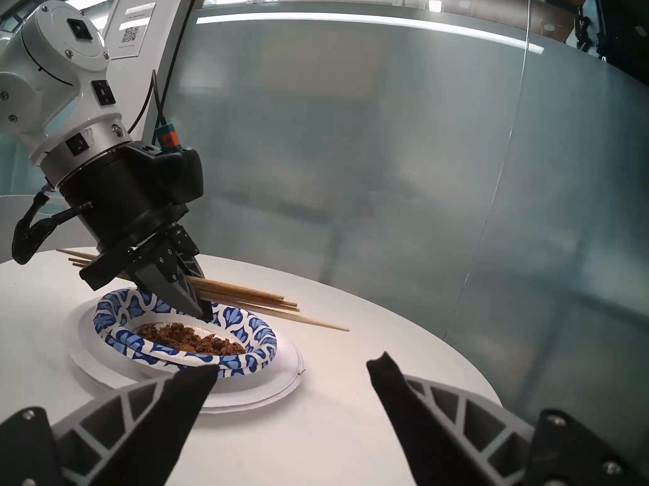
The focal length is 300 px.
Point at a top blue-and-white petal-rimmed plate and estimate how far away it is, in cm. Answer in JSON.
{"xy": [123, 309], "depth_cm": 30.5}
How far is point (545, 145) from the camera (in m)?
0.759
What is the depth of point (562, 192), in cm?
75.6
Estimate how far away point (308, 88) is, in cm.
100.8
